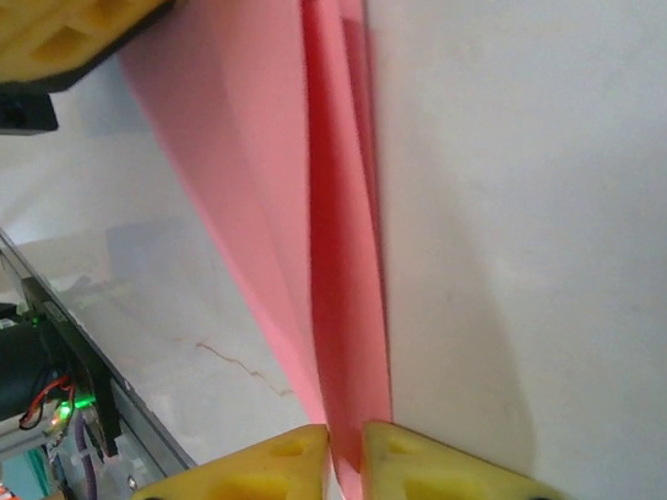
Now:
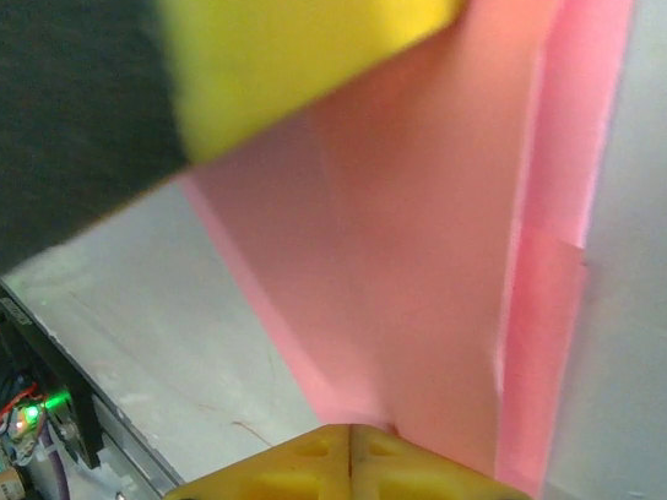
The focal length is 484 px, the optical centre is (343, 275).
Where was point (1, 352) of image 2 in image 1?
[40, 346]
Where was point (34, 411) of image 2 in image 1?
[66, 405]
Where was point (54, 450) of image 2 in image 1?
[87, 454]
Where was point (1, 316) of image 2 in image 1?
[43, 316]
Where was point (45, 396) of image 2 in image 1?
[75, 388]
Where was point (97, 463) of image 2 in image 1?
[114, 451]
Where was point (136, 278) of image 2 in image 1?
[126, 228]
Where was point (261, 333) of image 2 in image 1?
[203, 235]
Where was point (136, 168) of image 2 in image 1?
moved
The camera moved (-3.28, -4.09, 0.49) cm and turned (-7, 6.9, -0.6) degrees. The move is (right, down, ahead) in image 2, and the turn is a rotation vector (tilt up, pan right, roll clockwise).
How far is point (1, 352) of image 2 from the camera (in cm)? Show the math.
Match in image 1: (40, 346)
Lens distortion: small
With the camera's turn undone = (40, 346) rotated by (7, -6.9, 0.6) degrees = (-45, 286)
Shift in y = 286 - 352 = -66 px
Pixels from centre = 286 - 275 = 11 px
Depth = (focal length * move down - pixels from centre * move ahead) / shift = (484 * (-4.09) - 11 * 0.49) / (-66) = (-1979.56 - 5.39) / (-66) = -1984.95 / (-66) = 30.1 cm
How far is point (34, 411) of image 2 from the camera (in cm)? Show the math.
Match in image 1: (66, 405)
Lens distortion: small
With the camera's turn undone = (66, 405) rotated by (7, -6.9, 0.6) degrees = (-10, 348)
Shift in y = 348 - 411 = -63 px
Pixels from centre = 348 - 275 = 73 px
Depth = (focal length * move down - pixels from centre * move ahead) / shift = (484 * (-4.09) - 73 * 0.49) / (-63) = (-1979.56 - 35.77) / (-63) = -2015.33 / (-63) = 32.0 cm
